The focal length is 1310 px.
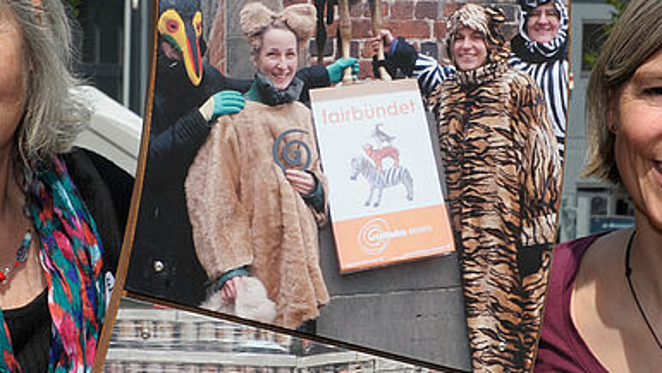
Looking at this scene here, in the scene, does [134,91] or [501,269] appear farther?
[134,91]

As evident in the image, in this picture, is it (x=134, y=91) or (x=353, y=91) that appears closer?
(x=353, y=91)

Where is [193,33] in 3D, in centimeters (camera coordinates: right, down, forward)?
(-18, -20, 171)

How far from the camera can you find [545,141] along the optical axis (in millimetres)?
2048

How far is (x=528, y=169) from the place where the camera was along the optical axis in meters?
2.02

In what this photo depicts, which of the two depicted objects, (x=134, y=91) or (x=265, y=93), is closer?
(x=265, y=93)

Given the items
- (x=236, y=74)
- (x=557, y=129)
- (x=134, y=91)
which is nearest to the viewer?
(x=236, y=74)

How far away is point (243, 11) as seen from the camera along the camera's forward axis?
68.8 inches

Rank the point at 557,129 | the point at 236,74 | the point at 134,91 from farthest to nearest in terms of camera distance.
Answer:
the point at 134,91 → the point at 557,129 → the point at 236,74

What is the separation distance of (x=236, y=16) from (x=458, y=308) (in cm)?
56

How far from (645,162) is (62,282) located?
875mm

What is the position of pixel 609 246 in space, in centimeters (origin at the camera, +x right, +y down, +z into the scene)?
(47, 10, 221)

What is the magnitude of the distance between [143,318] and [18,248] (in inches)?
12.9

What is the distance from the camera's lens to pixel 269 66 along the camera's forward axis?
1782 millimetres

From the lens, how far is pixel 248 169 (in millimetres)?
1763

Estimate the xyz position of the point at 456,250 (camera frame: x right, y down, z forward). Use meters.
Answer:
(0.19, 0.10, 1.96)

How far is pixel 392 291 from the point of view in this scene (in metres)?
1.89

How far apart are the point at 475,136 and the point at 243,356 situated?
0.50 m

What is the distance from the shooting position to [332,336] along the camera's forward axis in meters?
1.83

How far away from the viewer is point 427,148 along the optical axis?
6.34 ft

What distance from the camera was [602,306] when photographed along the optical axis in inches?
82.7

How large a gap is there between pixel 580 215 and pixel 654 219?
1584cm

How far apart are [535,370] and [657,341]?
20 centimetres
